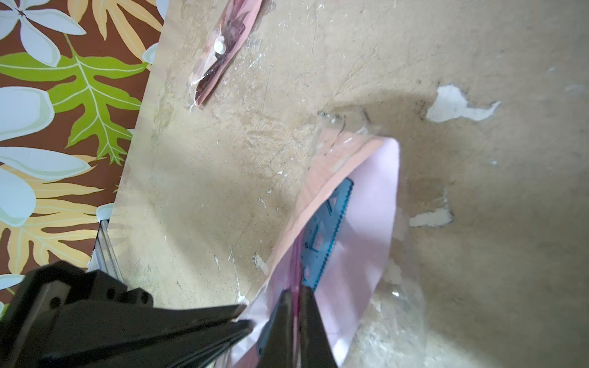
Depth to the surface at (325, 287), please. Somewhere near 135 mm.
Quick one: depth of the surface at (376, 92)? Its depth is about 146 mm.
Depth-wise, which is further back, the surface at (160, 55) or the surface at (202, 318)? The surface at (160, 55) is further.
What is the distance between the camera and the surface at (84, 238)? It's 513 mm away.
